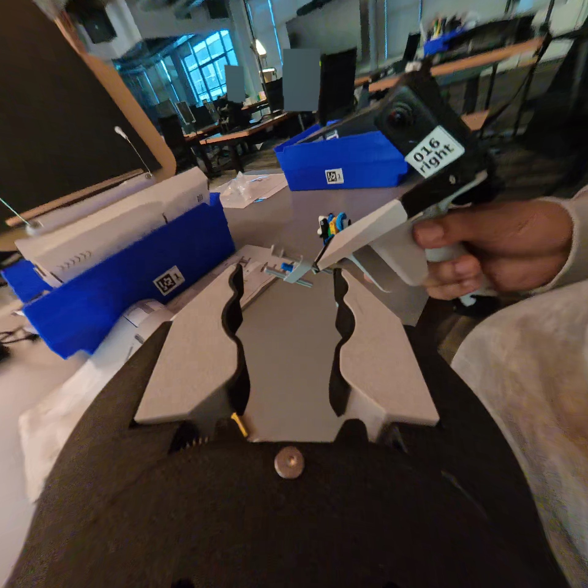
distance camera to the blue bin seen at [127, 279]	32.1 centimetres
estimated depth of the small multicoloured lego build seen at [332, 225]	32.7 centimetres
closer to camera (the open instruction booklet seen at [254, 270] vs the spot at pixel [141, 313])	the spot at pixel [141, 313]
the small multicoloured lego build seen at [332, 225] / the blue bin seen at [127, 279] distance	27.7 centimetres
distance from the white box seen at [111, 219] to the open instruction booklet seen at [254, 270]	18.4 centimetres
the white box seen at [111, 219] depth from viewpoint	28.5 centimetres
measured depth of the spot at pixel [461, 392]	6.8 centimetres
